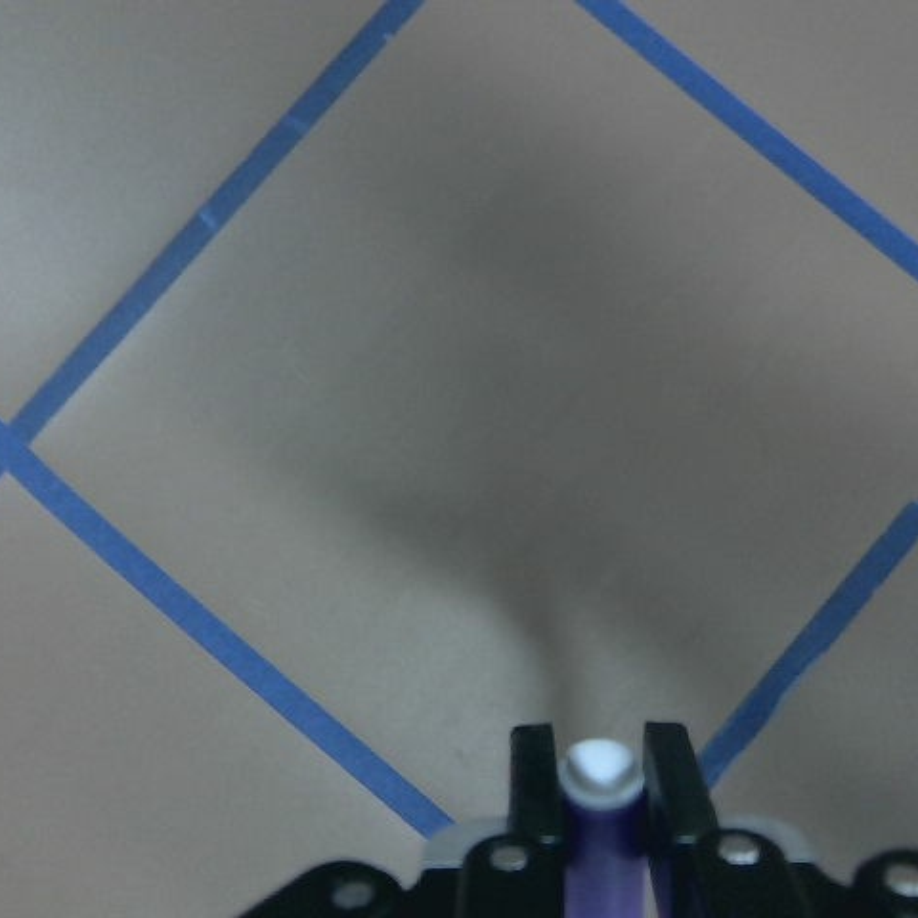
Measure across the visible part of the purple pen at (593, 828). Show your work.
Real span: about 1.0 cm
Edges: (568, 829), (640, 827)
Span in pixels = sqrt((640 - 568)^2 + (829 - 827)^2) = 72 px
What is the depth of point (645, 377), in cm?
28.9
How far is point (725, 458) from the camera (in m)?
0.287
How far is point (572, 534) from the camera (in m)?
0.286
